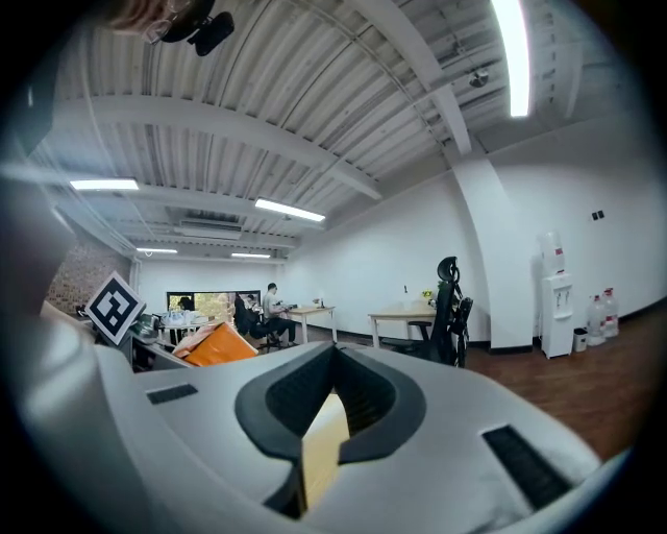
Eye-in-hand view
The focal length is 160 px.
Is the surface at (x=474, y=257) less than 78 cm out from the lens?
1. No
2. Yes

1. No

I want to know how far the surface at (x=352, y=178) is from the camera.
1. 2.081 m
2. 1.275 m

1. 2.081 m

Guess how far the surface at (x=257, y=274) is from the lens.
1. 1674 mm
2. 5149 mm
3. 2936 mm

2. 5149 mm

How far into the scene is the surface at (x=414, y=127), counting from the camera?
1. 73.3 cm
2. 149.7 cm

2. 149.7 cm

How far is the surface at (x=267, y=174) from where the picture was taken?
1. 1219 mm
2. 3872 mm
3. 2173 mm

3. 2173 mm

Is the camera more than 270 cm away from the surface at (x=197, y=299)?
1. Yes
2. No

1. Yes

